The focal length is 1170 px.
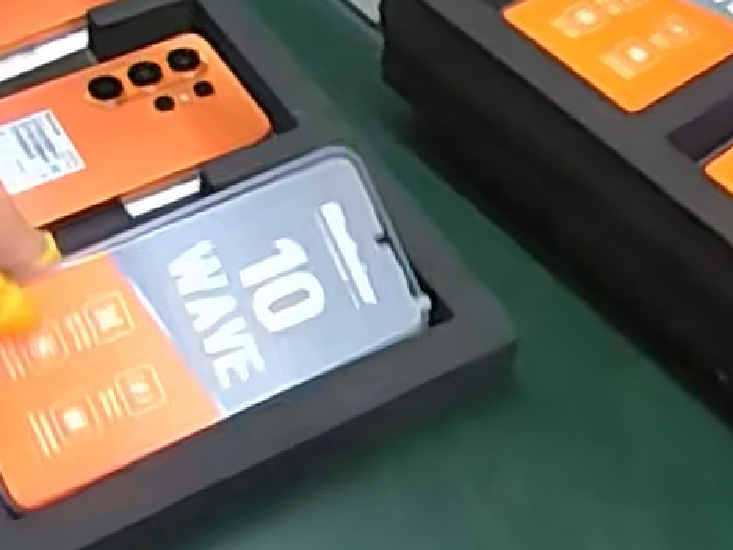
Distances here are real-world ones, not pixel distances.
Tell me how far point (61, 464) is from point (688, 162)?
0.835 feet

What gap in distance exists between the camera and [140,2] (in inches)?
21.81

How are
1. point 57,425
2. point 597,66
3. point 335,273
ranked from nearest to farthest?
point 57,425, point 335,273, point 597,66

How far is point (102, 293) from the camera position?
0.41 meters

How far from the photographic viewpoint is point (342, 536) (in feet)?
1.38

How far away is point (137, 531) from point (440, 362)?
129 millimetres

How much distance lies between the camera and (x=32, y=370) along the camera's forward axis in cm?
40.1

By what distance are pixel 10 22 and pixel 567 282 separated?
0.949ft

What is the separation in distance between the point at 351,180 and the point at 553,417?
120mm

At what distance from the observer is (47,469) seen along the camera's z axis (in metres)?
0.40

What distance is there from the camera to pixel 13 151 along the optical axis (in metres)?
0.51

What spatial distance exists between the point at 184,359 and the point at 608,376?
0.17 m

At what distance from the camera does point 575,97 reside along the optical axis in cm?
46.4

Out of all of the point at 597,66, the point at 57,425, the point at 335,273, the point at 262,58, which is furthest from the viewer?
the point at 262,58

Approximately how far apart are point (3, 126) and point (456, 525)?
0.26 m

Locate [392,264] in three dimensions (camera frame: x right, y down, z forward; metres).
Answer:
(0.009, -0.004, 0.450)

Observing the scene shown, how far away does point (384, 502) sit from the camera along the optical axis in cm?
43.1

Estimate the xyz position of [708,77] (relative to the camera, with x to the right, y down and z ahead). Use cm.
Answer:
(13.4, -7.8, 48.6)

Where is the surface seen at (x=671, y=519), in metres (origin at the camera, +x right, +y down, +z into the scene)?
(0.110, 0.090, 0.438)

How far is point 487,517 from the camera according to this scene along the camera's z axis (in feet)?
1.42

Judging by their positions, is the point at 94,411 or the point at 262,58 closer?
the point at 94,411

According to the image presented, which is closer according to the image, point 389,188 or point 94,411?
point 94,411

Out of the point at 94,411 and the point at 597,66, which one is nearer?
the point at 94,411
